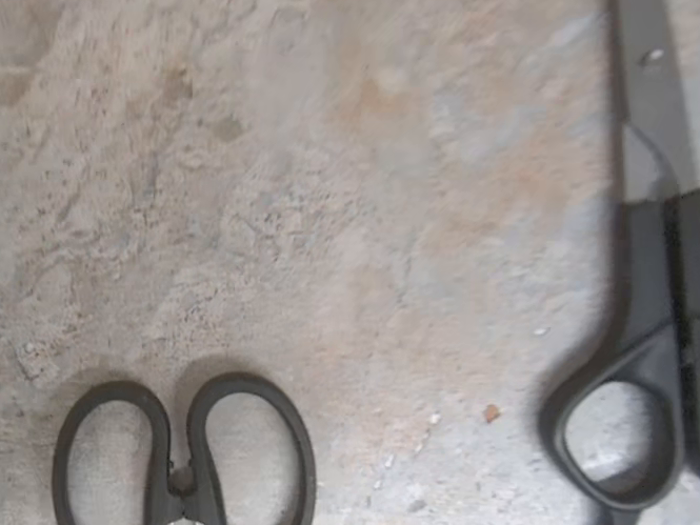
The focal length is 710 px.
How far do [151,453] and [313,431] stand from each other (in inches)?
1.43

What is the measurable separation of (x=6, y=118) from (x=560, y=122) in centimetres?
11.3

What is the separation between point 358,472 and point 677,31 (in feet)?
0.34

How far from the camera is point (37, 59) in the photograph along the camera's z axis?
0.467 ft

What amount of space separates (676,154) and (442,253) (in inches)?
1.89

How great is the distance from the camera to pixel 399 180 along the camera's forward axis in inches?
6.21

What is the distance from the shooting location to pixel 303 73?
6.04 inches

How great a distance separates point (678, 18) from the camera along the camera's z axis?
0.17 m

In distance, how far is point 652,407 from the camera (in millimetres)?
170

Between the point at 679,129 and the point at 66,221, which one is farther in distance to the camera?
the point at 679,129

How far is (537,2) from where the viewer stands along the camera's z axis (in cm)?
16.3

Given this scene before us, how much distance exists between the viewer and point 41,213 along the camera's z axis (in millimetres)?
143

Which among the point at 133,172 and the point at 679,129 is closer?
the point at 133,172

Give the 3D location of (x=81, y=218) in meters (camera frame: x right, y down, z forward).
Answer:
(-0.057, -0.009, 0.144)

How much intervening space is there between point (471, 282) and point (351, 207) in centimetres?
2.9

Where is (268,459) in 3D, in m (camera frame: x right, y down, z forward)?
(-0.018, 0.041, 0.153)

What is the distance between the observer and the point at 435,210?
0.523 ft

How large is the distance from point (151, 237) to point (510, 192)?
2.93 inches

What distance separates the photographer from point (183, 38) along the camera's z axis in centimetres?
14.8

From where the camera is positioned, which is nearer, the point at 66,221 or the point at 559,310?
the point at 66,221

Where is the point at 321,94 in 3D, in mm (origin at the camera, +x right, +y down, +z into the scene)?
(-8, -31, 154)
